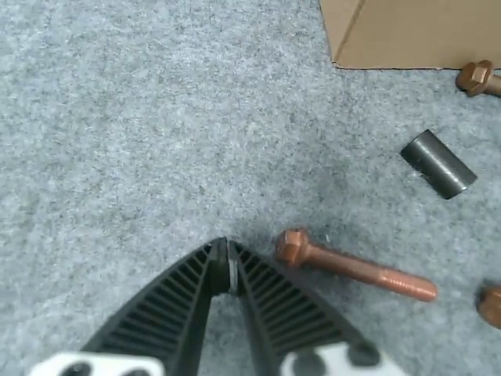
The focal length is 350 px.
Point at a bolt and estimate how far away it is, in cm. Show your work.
Location: (352, 269)
Endpoints: (277, 243), (433, 283)
Span in pixels = √((433 - 277)² + (283 - 243)²) = 161 px
True span ≈ 7.4 cm
Distance = focal length × true span / span in pixels = 350 × 7.4 / 161 = 16.1 cm
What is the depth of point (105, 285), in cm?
15.1
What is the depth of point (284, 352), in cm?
8.0
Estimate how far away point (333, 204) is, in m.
0.178
